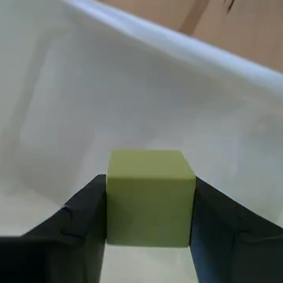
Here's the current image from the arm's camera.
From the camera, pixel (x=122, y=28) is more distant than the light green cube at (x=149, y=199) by 6.1 cm.
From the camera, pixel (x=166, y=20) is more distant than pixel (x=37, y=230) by 9.7 cm.
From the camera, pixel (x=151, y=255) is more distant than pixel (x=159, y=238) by 8.2 cm.
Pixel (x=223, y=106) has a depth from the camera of 15.5 cm.
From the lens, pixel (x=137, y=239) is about 9.1 cm away.
